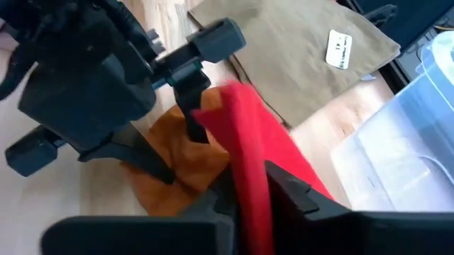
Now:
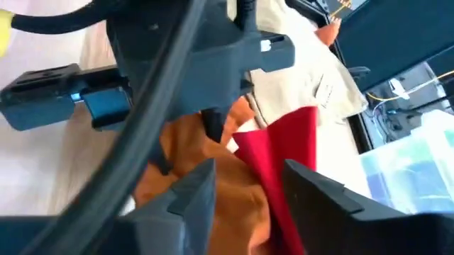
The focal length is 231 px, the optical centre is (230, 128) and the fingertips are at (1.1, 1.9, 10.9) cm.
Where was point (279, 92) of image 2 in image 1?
[277, 68]
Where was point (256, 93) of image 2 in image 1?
[250, 77]
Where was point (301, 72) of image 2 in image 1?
[299, 40]
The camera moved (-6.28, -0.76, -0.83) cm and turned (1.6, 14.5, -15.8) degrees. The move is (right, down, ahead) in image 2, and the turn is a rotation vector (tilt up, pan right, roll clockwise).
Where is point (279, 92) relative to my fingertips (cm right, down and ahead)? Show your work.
Same point in image 1: (277, 68)
Lens distortion: small
Without the rotation = (277, 68) rotated by (-1.6, -14.5, 15.8) degrees = (232, 83)
Parallax in x = 232 − 279 = -47 px
Pixels from centre = 232 − 230 = 2 px
Depth = (focal length × move right − pixels from centre × move ahead) / parallax = (231 × (-6.28) − 2 × (-0.83)) / (-47) = (-1450.68 − (-1.66)) / (-47) = -1449.02 / (-47) = 30.8 cm
Right of the camera ≈ 6.7 cm
Down from the camera ≈ -4.9 cm
From the fingertips = (right, down, depth) − fingertips = (6.7, -4.9, 30.8) − (1.1, 1.9, 10.9) = (5.6, -6.8, 19.9) cm
Would closing now pinch that exact spot? no
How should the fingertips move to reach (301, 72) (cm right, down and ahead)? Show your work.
Same point in image 1: (299, 40)
Lens distortion: small
Without the rotation = (299, 40) rotated by (-1.6, -14.5, 15.8) degrees = (258, 65)
Parallax in x = 258 − 301 = -43 px
Pixels from centre = 258 − 230 = 28 px
Depth = (focal length × move right − pixels from centre × move ahead) / parallax = (231 × (-6.28) − 28 × (-0.83)) / (-43) = (-1450.68 − (-23.24)) / (-43) = -1427.44 / (-43) = 33.2 cm
Right of the camera ≈ 10.4 cm
Down from the camera ≈ -8.1 cm
From the fingertips = (right, down, depth) − fingertips = (10.4, -8.1, 33.2) − (1.1, 1.9, 10.9) = (9.3, -10.0, 22.3) cm
Would closing now pinch that exact spot? no
